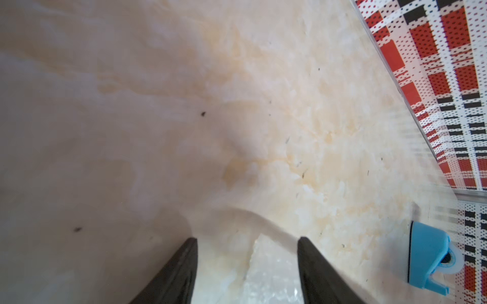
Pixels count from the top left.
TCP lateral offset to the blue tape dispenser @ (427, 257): Right 301 mm.
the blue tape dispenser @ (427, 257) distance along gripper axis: 113 mm.
